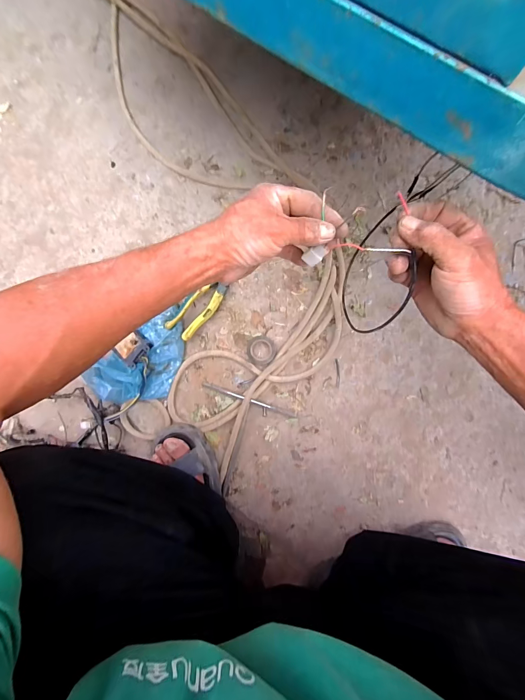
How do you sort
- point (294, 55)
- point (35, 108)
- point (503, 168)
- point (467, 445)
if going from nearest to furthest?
point (503, 168) < point (294, 55) < point (467, 445) < point (35, 108)

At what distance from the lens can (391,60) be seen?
0.215 metres

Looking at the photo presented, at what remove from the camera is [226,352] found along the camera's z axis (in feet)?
1.970

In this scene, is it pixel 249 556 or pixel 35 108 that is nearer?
pixel 249 556

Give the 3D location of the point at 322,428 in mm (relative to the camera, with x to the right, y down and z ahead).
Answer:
(112, 145, 596)

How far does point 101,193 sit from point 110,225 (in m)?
0.069

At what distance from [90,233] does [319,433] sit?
58.8 cm

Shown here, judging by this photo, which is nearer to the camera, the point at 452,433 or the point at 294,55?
the point at 294,55

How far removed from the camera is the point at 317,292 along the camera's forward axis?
0.597m

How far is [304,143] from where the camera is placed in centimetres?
61.2

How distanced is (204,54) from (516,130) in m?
0.660

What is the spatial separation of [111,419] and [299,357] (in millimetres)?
372

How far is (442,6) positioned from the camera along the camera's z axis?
0.184 m

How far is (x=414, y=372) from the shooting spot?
0.590 m

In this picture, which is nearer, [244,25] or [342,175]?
[244,25]

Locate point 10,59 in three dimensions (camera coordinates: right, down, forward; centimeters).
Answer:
(-51.5, -59.4, 65.7)

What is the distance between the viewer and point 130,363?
58.1cm

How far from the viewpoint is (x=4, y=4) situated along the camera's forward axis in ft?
2.173

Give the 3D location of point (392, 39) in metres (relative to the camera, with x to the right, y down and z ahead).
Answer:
(0.084, -0.200, 0.207)

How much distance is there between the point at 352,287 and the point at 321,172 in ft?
0.744

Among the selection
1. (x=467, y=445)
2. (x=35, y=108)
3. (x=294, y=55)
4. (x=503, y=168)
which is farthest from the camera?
(x=35, y=108)

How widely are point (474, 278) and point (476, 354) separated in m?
0.075

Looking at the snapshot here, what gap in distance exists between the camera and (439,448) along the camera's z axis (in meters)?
0.584
